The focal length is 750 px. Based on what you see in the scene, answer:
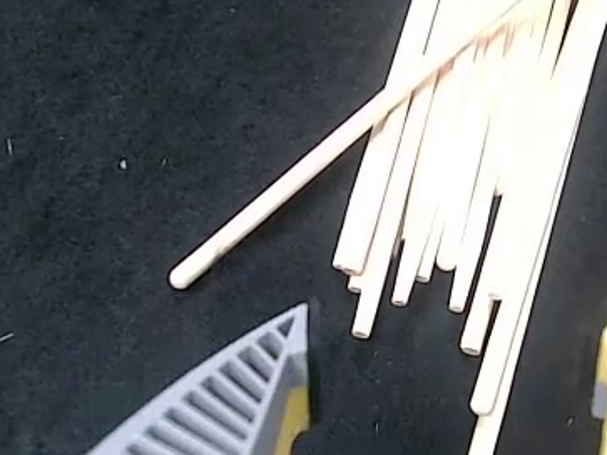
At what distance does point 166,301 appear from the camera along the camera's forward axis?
19.7cm

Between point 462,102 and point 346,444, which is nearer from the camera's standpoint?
point 346,444

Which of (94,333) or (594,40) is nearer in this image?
(94,333)

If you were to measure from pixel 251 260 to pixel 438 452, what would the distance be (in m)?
0.07

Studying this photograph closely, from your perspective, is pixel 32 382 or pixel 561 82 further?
pixel 561 82

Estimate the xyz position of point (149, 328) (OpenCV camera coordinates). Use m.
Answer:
(-0.038, 0.025, 0.193)

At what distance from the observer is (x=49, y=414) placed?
18.3 centimetres

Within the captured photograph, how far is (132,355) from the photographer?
190 millimetres

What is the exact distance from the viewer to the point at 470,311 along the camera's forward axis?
7.80 inches

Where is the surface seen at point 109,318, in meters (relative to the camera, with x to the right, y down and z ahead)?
(-0.048, 0.022, 0.194)

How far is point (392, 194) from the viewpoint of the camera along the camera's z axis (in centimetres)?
20.8

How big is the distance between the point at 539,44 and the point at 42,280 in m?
0.16

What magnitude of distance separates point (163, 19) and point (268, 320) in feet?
0.34

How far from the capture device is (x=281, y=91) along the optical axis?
9.01 inches

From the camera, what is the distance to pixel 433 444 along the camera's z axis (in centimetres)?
18.7

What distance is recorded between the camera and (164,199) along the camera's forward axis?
20.9cm

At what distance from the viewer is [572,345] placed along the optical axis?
7.90 inches

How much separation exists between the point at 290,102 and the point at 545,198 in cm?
8.1

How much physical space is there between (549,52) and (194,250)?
127 millimetres

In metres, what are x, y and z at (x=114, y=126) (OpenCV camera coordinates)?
(-0.053, -0.029, 0.218)
